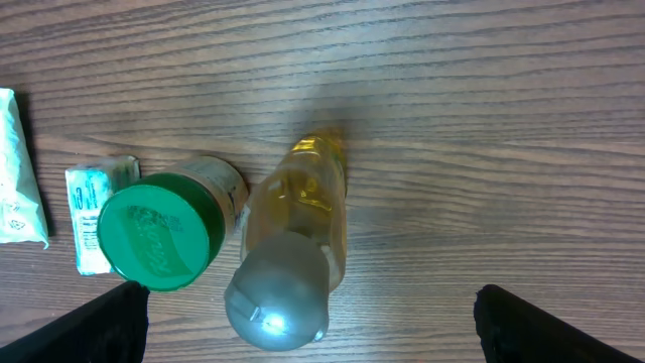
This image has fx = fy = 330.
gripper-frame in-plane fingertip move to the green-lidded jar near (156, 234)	Left 9.0 cm, then down 3.1 cm.
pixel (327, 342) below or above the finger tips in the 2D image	Below.
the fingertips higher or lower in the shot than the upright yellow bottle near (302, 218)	Lower.
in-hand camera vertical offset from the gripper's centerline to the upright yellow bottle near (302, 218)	Up 0.9 cm.
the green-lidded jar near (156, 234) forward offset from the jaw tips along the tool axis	7.9 cm.
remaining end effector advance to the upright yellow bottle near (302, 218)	3.1 cm.
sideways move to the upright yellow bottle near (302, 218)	Left 0.6 cm.
